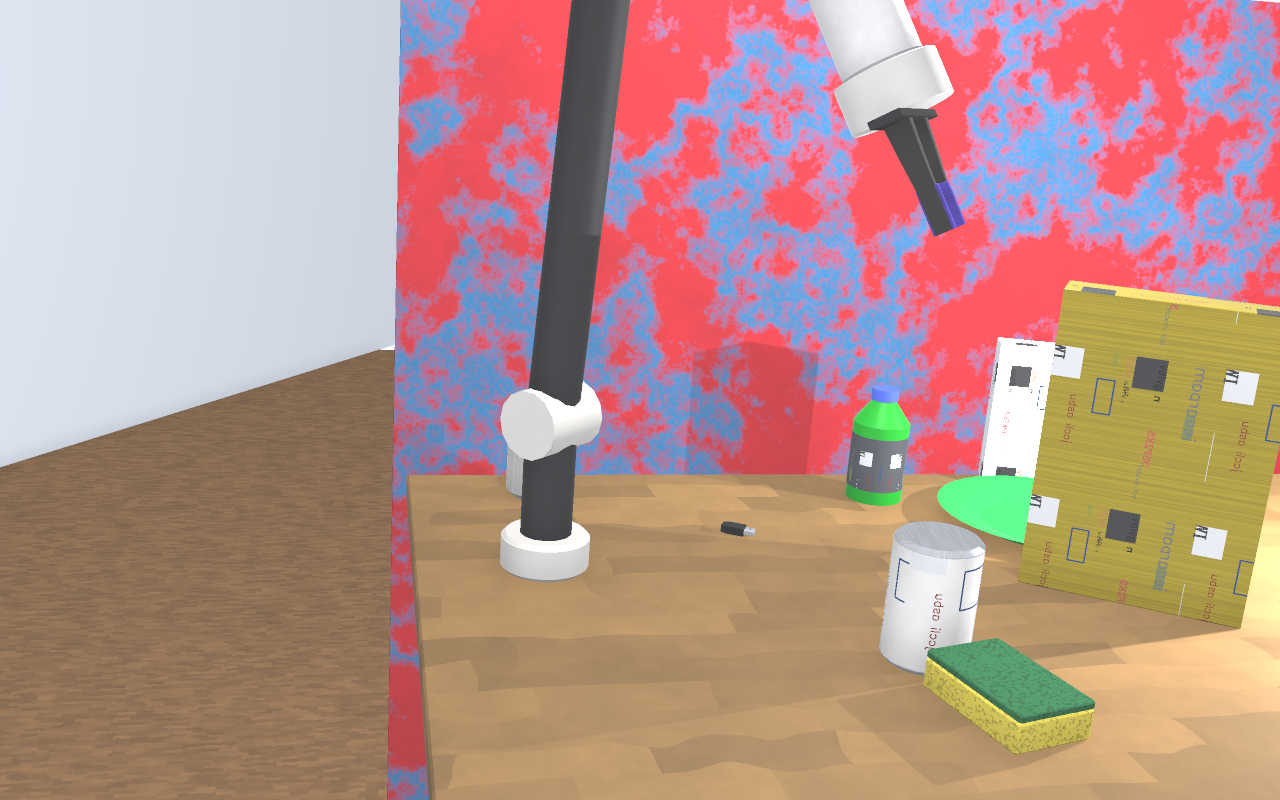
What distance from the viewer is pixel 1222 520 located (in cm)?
116.6

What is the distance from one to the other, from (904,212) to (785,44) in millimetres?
280

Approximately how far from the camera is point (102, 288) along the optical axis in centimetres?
417.7

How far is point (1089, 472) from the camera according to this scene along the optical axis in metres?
1.203

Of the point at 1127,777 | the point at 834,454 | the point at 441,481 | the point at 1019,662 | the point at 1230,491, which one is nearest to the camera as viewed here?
the point at 1127,777

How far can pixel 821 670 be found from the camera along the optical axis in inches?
41.16

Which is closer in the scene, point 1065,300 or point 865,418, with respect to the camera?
point 1065,300

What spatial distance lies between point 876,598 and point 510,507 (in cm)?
39.8

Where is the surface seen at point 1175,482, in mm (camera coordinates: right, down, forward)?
(490, 75, 1175)

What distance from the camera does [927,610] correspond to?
1.030 metres

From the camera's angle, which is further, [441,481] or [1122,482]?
[441,481]

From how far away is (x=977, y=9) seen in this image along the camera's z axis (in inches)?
65.94

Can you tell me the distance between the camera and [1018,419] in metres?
1.508

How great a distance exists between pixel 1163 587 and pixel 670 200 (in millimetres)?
779

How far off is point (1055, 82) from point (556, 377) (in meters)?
0.954

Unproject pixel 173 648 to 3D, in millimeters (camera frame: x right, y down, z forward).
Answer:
(-1050, 560, 2892)

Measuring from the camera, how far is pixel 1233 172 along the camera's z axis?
181.4 cm
